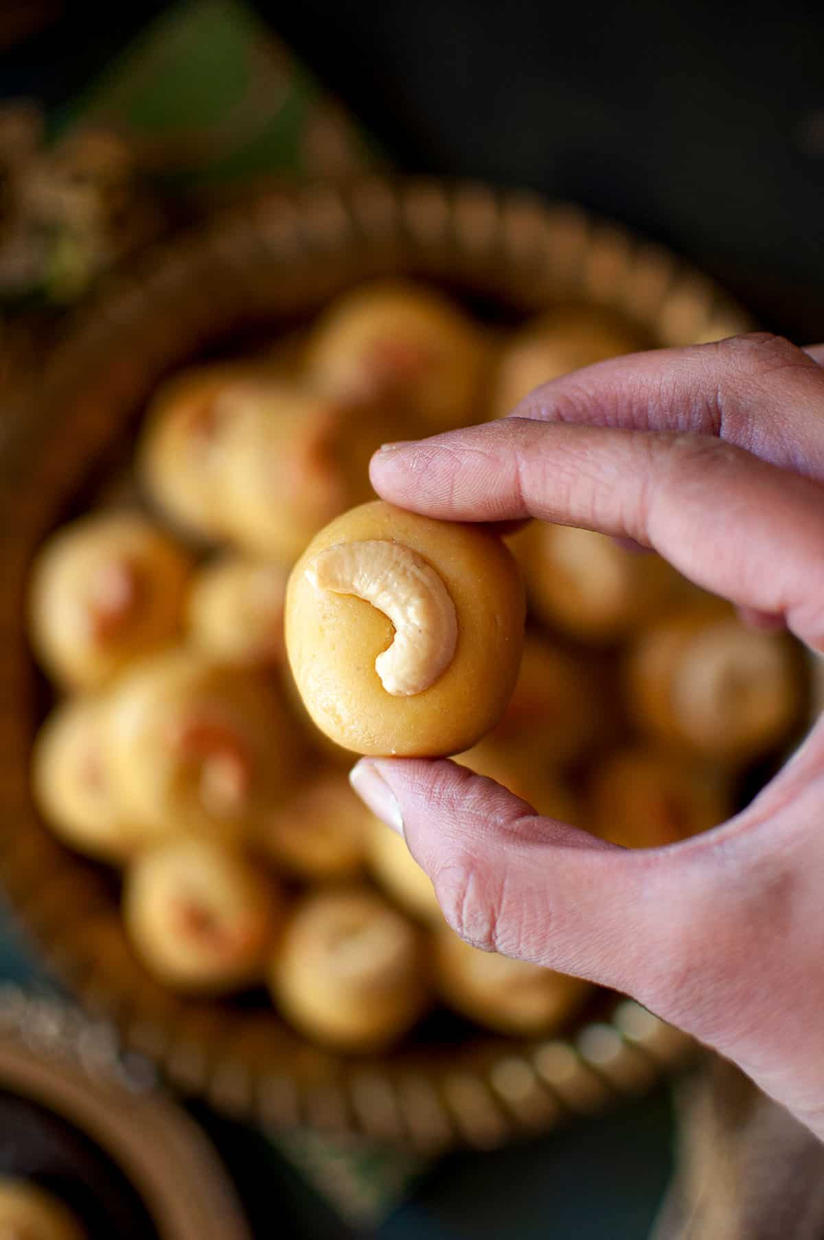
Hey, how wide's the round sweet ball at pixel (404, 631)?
Looks like 1.3 inches.

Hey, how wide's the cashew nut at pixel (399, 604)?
Best guess: 0.6 inches.

